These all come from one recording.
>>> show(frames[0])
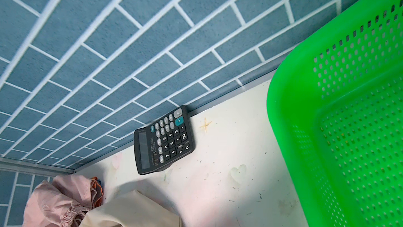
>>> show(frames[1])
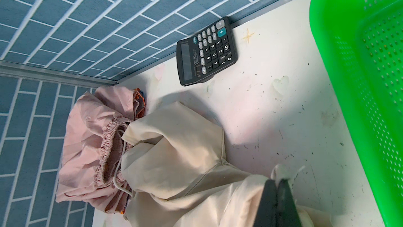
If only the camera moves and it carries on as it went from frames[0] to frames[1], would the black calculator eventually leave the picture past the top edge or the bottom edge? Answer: the top edge
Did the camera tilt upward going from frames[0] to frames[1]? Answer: no
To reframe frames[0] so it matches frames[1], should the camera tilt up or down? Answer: down
